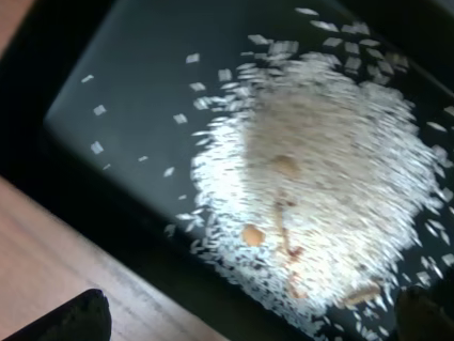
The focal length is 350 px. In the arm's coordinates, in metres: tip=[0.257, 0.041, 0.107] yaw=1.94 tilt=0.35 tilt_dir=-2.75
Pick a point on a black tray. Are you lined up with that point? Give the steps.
Black tray: at (30, 155)
Spot straight below the gripper: (250, 219)
Gap right in the image: about -0.127 m
Gap up in the image: about 0.037 m
Image right, in the arm's axes = (cos(yaw), sin(yaw)) = (cos(1.94), sin(1.94)) = (-0.361, 0.933)
Image up, in the arm's axes = (-sin(yaw), cos(yaw)) = (-0.933, -0.361)
Move = gap right * image right + gap up * image up = -0.127 * (-0.361, 0.933) + 0.037 * (-0.933, -0.361) = (0.011, -0.132) m
Target = tip + move = (0.257, 0.041) + (0.011, -0.132) = (0.268, -0.091) m
Distance to move = sqrt(0.011^2 + (-0.132)^2) = 0.132 m
Lined up (within 0.02 m)? 0.132 >= 0.02, so no
